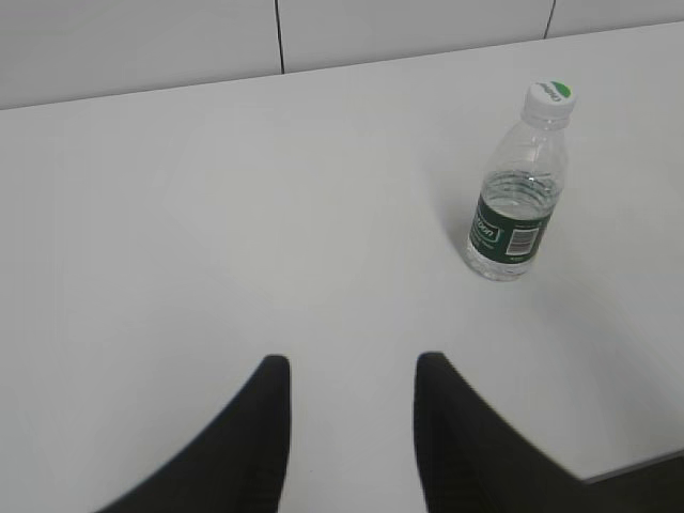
A string stretched from the spot at pixel (241, 222) to the spot at pixel (547, 418) would measure 31.8 centimetres.
From the viewpoint of this photo, the spot at pixel (257, 426) is 8.7 centimetres away.
The depth of the spot at pixel (198, 89) is 70.2 centimetres.
The spot at pixel (513, 217) has a depth from the camera of 39.9 centimetres.
Of the two, the spot at pixel (547, 418) and the spot at pixel (241, 222), the one nearest the camera is the spot at pixel (547, 418).
